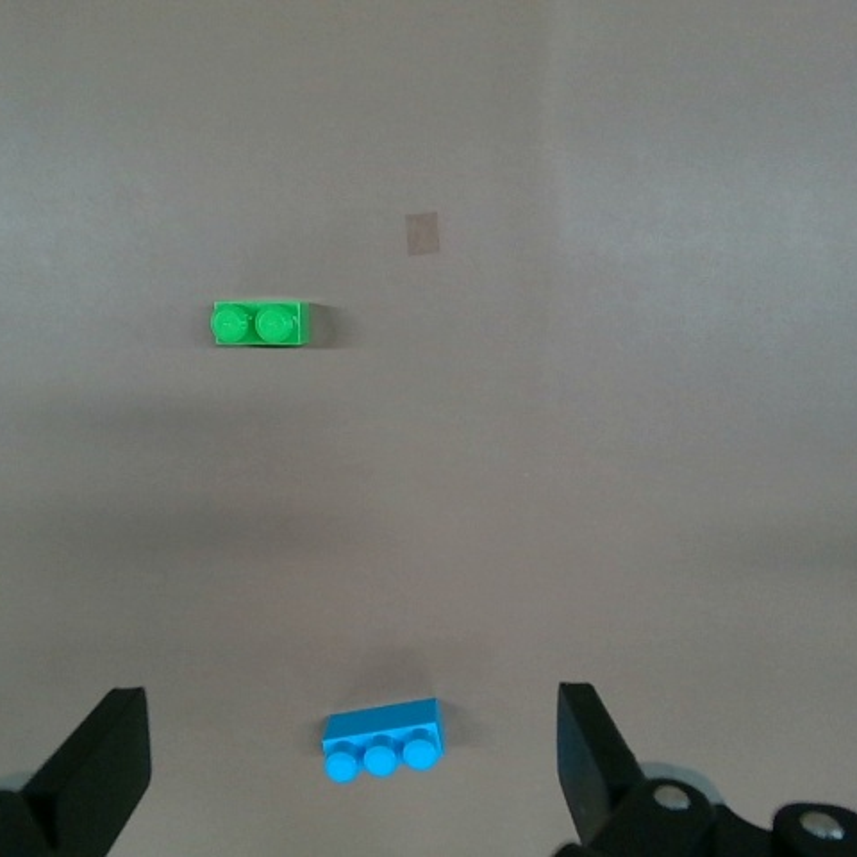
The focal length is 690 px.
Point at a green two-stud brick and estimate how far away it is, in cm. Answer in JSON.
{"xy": [261, 324], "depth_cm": 48.8}
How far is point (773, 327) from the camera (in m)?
0.514
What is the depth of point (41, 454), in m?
0.562
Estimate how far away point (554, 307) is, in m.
0.520
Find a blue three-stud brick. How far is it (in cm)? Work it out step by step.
Position in the image: (382, 740)
Edges: (323, 751), (444, 731)
Size in the image = sqrt((444 - 323)^2 + (751 - 731)^2) = 123 px
Actual size: about 10.0 cm
Depth = focal length * actual size / size in the image = 690 * 10.0 / 123 = 56.1 cm
